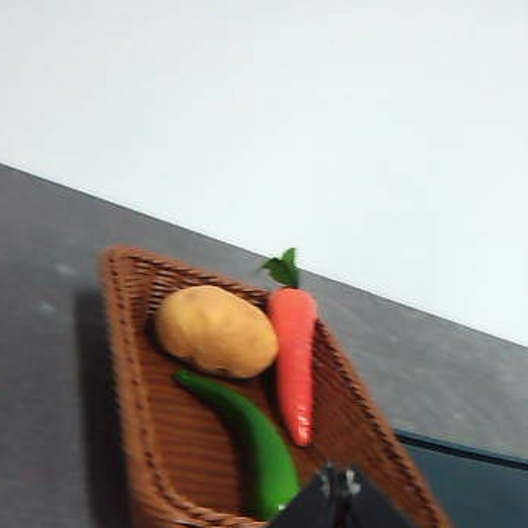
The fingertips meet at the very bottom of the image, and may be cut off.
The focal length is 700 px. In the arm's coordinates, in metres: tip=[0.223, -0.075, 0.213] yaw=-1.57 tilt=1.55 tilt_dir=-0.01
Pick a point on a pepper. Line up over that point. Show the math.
Pepper: at (248, 441)
Spot straight below the gripper: below the image
Error right in the image ~ 0.016 m
Error up in the image ~ 0.283 m
Image right, in the arm's axes = (cos(yaw), sin(yaw)) = (cos(-1.57), sin(-1.57)) = (0.001, -1.000)
Image up, in the arm's axes = (-sin(yaw), cos(yaw)) = (1.000, 0.001)
Move = error right * image right + error up * image up = 0.016 * (0.001, -1.000) + 0.283 * (1.000, 0.001) = (0.283, -0.016) m
Goal = tip + move = (0.223, -0.075) + (0.283, -0.016) = (0.506, -0.091) m
Length of the move = sqrt(0.283**2 + (-0.016)**2) = 0.283 m
Lined up already (within 0.02 m)? 0.283 >= 0.02, so no
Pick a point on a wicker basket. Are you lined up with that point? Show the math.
Wicker basket: at (167, 487)
Spot straight below the gripper: below the image
Error right in the image ~ -0.022 m
Error up in the image ~ 0.166 m
Image right, in the arm's axes = (cos(yaw), sin(yaw)) = (cos(-1.57), sin(-1.57)) = (0.001, -1.000)
Image up, in the arm's axes = (-sin(yaw), cos(yaw)) = (1.000, 0.001)
Move = error right * image right + error up * image up = -0.022 * (0.001, -1.000) + 0.166 * (1.000, 0.001) = (0.166, 0.022) m
Goal = tip + move = (0.223, -0.075) + (0.166, 0.022) = (0.389, -0.053) m
Length of the move = sqrt(0.166**2 + 0.022**2) = 0.167 m
Lined up (within 0.02 m)? 0.167 >= 0.02, so no
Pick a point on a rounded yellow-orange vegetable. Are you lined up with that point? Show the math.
Rounded yellow-orange vegetable: at (216, 328)
Spot straight below the gripper: below the image
Error right in the image ~ -0.033 m
Error up in the image ~ 0.362 m
Image right, in the arm's axes = (cos(yaw), sin(yaw)) = (cos(-1.57), sin(-1.57)) = (0.001, -1.000)
Image up, in the arm's axes = (-sin(yaw), cos(yaw)) = (1.000, 0.001)
Move = error right * image right + error up * image up = -0.033 * (0.001, -1.000) + 0.362 * (1.000, 0.001) = (0.362, 0.033) m
Goal = tip + move = (0.223, -0.075) + (0.362, 0.033) = (0.585, -0.042) m
Length of the move = sqrt(0.362**2 + 0.033**2) = 0.364 m
Lined up (within 0.02 m)? 0.364 >= 0.02, so no
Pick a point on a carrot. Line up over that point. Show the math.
Carrot: at (294, 364)
Spot straight below the gripper: below the image
Error right in the image ~ 0.031 m
Error up in the image ~ 0.381 m
Image right, in the arm's axes = (cos(yaw), sin(yaw)) = (cos(-1.57), sin(-1.57)) = (0.001, -1.000)
Image up, in the arm's axes = (-sin(yaw), cos(yaw)) = (1.000, 0.001)
Move = error right * image right + error up * image up = 0.031 * (0.001, -1.000) + 0.381 * (1.000, 0.001) = (0.381, -0.031) m
Goal = tip + move = (0.223, -0.075) + (0.381, -0.031) = (0.604, -0.106) m
Length of the move = sqrt(0.381**2 + (-0.031)**2) = 0.382 m
Lined up already (within 0.02 m)? 0.382 >= 0.02, so no
